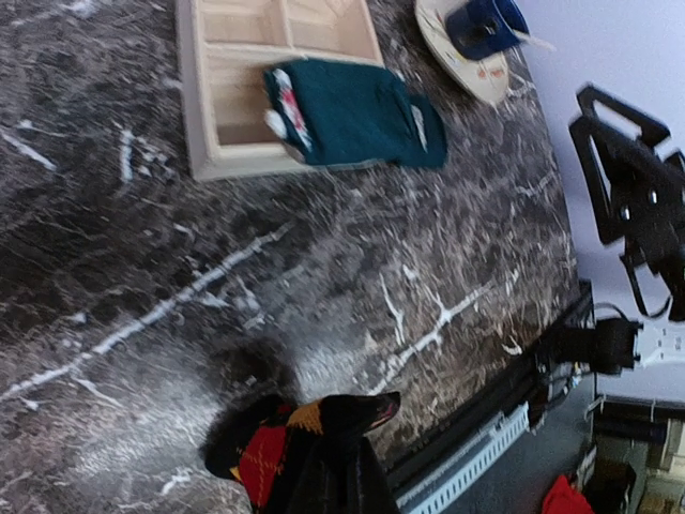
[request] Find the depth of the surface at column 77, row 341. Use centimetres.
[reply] Approximately 20 cm.
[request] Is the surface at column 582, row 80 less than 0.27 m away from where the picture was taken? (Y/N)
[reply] N.
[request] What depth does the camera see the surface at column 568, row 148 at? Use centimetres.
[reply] Approximately 60 cm.
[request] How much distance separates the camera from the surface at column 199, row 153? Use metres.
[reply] Approximately 0.22 m.
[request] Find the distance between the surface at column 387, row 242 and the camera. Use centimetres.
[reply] Approximately 34 cm.
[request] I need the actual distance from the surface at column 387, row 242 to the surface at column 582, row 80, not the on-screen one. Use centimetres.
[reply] Approximately 59 cm.
